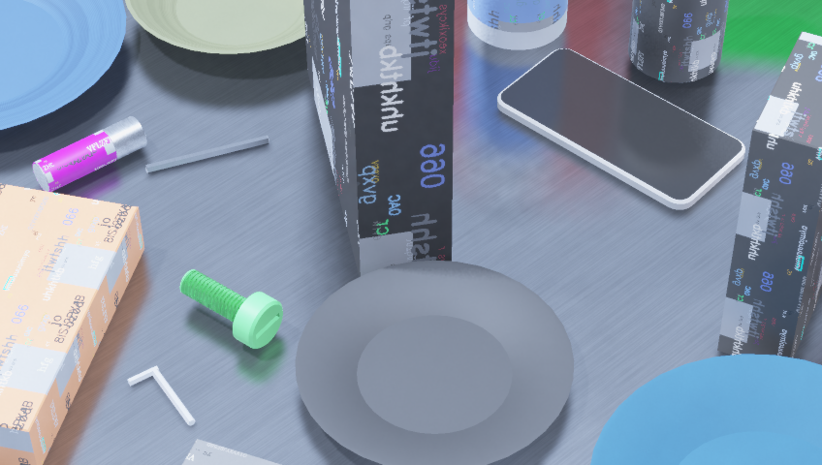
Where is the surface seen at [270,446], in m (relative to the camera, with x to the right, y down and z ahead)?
(-0.076, 0.116, 1.056)

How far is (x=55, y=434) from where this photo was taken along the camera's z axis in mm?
1060

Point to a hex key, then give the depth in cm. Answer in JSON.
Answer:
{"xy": [167, 390], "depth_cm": 107.8}

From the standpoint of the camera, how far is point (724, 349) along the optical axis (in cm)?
109.7

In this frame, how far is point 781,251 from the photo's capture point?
40.43 inches

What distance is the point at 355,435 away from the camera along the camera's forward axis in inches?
41.11

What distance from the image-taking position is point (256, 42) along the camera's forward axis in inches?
50.77

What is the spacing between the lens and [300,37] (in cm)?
126.1

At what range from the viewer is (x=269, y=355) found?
1.102 m

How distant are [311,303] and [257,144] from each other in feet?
0.454

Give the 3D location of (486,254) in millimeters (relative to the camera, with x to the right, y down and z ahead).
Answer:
(45, 13, 1156)

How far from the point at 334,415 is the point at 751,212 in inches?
9.80

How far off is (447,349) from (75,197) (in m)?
0.239

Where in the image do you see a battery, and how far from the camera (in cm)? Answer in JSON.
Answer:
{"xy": [89, 154], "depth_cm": 119.4}

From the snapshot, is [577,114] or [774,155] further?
[577,114]

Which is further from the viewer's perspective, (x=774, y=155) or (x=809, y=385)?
(x=809, y=385)

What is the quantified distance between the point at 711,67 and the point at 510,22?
0.441 ft

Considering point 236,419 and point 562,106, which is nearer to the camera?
point 236,419

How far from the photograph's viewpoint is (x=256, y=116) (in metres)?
1.244
